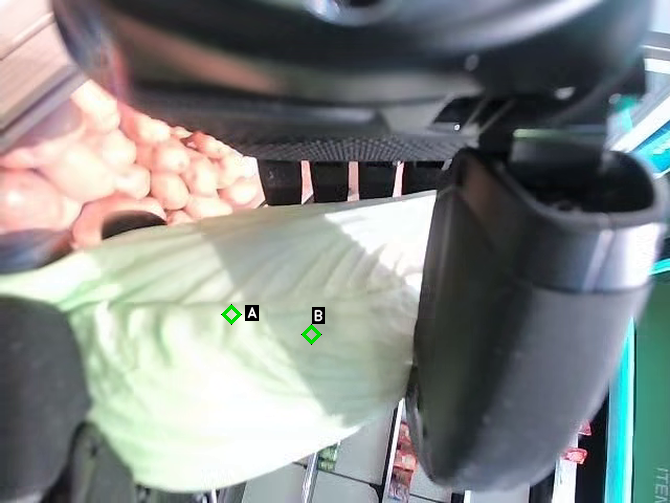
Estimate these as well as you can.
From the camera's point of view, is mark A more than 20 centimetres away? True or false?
false
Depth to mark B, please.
about 8.5 centimetres
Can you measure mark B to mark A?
about 2.2 centimetres
